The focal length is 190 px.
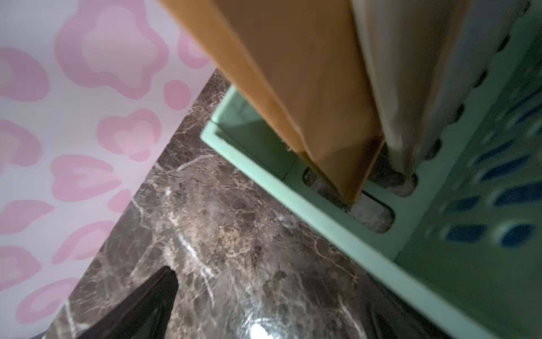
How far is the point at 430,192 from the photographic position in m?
0.11

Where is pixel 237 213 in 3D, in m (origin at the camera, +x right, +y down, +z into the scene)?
(-0.021, 0.033, 0.150)

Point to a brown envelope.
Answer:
(293, 87)

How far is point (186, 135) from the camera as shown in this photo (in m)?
0.19

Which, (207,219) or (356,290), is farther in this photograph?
(207,219)

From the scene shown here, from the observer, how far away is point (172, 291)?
0.295 ft

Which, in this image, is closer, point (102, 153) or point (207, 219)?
point (207, 219)

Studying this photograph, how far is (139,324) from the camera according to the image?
0.221 ft

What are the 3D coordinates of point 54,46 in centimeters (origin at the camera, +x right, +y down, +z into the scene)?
(-15.7, -8.6, 14.1)

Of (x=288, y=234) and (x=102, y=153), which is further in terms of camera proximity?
(x=102, y=153)

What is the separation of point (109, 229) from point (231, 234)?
0.663 feet

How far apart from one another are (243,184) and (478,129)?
14.9 centimetres

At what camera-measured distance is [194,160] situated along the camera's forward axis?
0.18 meters

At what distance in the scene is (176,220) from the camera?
0.556 ft

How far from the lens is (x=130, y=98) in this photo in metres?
0.20

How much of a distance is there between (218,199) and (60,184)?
164 mm

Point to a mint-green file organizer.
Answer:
(322, 223)

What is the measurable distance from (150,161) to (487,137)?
0.975 feet

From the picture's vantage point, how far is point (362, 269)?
4.40 inches
